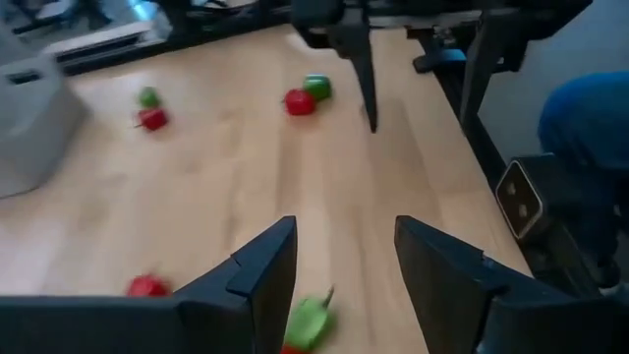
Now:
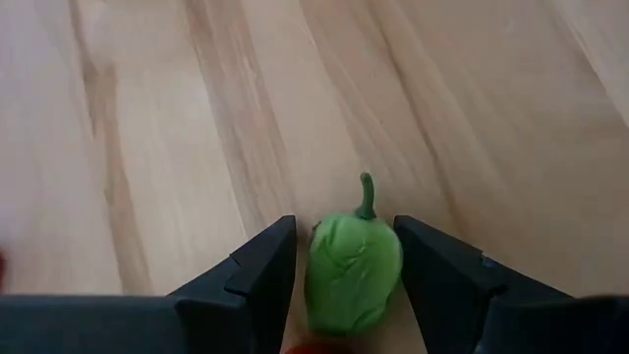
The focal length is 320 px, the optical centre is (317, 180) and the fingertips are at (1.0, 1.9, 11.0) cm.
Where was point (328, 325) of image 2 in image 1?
[295, 345]
